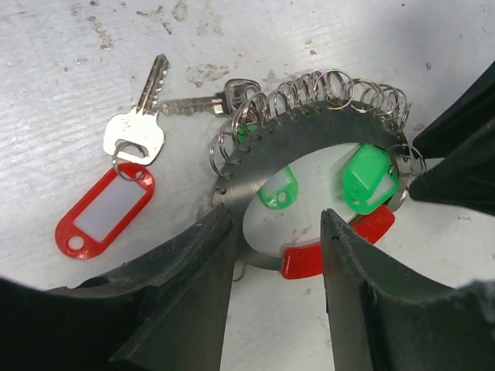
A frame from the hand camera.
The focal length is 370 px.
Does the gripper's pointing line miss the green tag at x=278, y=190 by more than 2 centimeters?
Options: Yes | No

Yes

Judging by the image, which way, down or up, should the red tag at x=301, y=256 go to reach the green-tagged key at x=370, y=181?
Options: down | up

up

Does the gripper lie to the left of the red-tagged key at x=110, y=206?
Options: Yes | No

No

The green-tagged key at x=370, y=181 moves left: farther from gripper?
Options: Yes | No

No

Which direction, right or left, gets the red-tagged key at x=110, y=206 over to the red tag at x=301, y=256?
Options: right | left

right

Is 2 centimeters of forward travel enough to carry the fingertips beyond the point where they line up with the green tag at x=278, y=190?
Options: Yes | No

No

